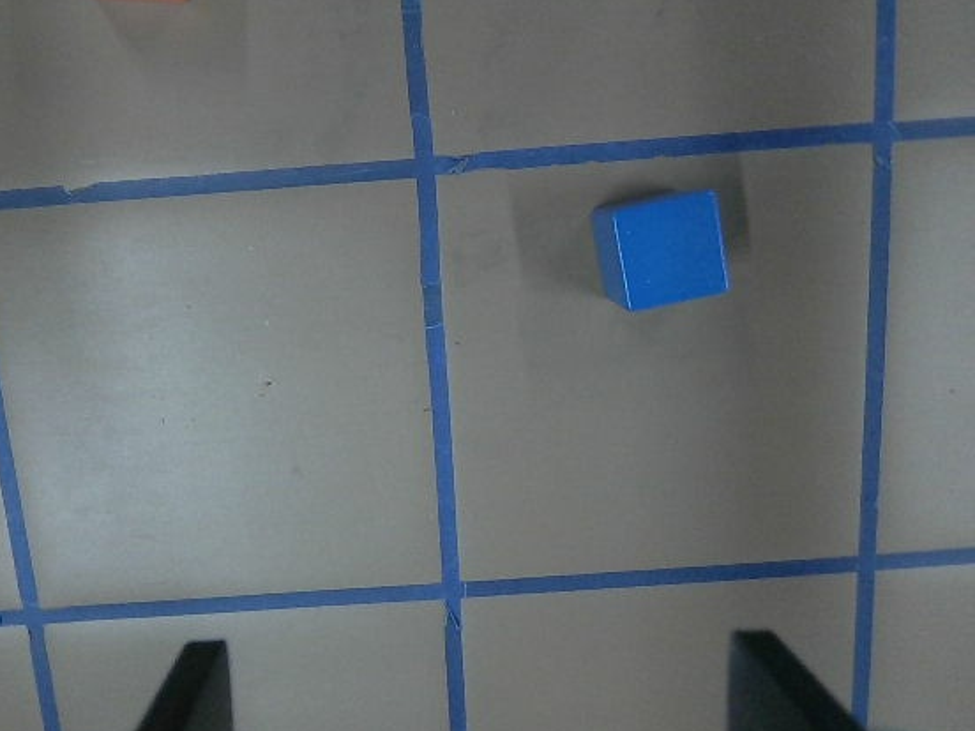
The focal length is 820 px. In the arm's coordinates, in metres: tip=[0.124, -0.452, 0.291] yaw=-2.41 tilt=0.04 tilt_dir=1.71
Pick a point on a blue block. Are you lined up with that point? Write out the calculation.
Blue block: pixel (659, 244)
Going straight down, the gripper lands at: (449, 394)
Gap right in the image ≈ 0.099 m
Gap up in the image ≈ 0.080 m
Image right, in the arm's axes = (cos(yaw), sin(yaw)) = (cos(-2.41), sin(-2.41)) = (-0.744, -0.668)
Image up, in the arm's axes = (-sin(yaw), cos(yaw)) = (0.668, -0.744)
Move = gap right × image right + gap up × image up = 0.099 × (-0.744, -0.668) + 0.080 × (0.668, -0.744) = (-0.020, -0.126) m
Target = tip + move = (0.124, -0.452) + (-0.020, -0.126) = (0.104, -0.578) m
Distance to move = √((-0.020)² + (-0.126)²) = 0.128 m
Lined up (within 0.02 m)? 0.128 ≥ 0.02, so no
